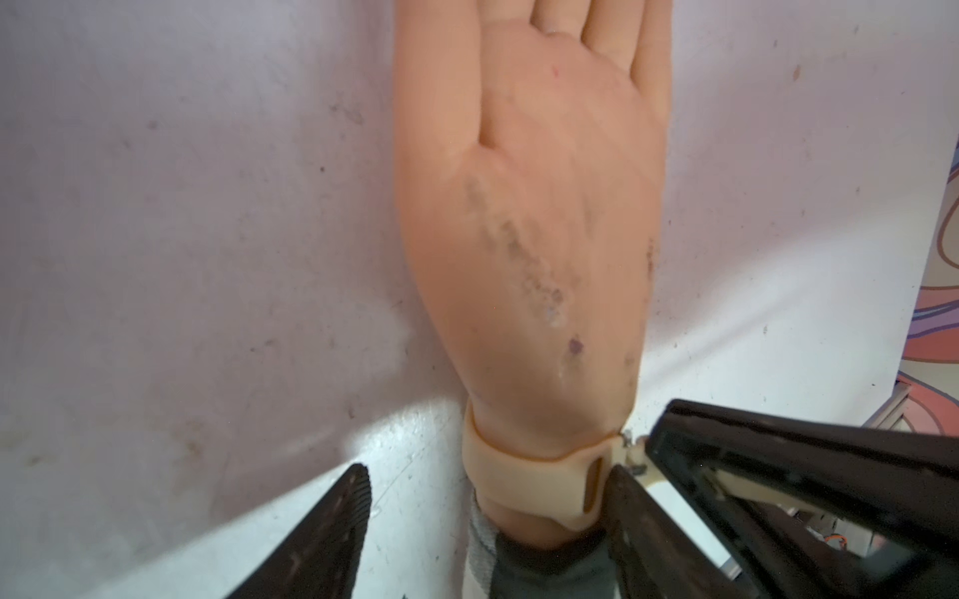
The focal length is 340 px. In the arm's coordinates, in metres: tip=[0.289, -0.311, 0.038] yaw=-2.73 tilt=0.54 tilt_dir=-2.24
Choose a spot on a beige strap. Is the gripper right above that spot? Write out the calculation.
Beige strap: pixel (523, 479)
Going straight down, the gripper lands at: (475, 479)
Gap right in the picture ≈ 0.010 m
Gap up in the picture ≈ 0.003 m
Picture right, in the arm's axes = (cos(yaw), sin(yaw)) = (cos(-2.73), sin(-2.73)) = (-0.916, -0.400)
Picture up, in the arm's axes = (-sin(yaw), cos(yaw)) = (0.400, -0.916)
Move = gap right · picture right + gap up · picture up = 0.010 · (-0.916, -0.400) + 0.003 · (0.400, -0.916) = (-0.008, -0.007) m
Target = tip + move = (0.289, -0.311) + (-0.008, -0.007) = (0.281, -0.318) m
Length of the move = √((-0.008)² + (-0.007)²) = 0.011 m
Lined up (within 0.02 m)? 0.011 < 0.02, so yes
